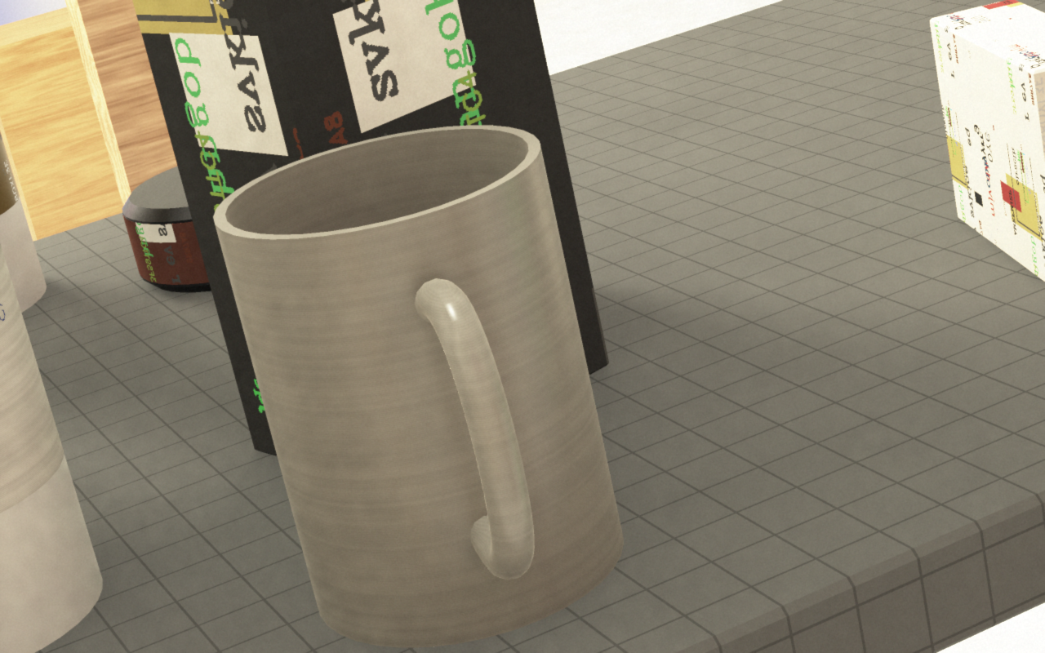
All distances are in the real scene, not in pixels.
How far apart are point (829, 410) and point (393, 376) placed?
0.160 m

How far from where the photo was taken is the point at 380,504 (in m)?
0.513

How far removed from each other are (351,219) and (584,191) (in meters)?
0.302

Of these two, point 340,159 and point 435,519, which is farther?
point 340,159

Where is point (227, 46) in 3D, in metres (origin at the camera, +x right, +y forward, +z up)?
(-0.081, 0.594, 0.077)

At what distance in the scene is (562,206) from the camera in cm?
65.4

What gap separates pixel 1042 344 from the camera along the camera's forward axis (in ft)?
2.038

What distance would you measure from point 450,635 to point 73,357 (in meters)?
0.315

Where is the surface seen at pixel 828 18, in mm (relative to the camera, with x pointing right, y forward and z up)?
(149, 1047, 150)

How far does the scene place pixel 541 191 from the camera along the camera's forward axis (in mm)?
516

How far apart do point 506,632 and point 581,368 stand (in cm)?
6.7

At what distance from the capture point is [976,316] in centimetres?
65.1

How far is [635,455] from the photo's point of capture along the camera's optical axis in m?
0.607

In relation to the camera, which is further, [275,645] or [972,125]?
[972,125]

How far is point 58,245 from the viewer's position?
3.109 ft

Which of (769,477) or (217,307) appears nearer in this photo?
(769,477)

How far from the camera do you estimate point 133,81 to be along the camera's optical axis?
8.413 ft
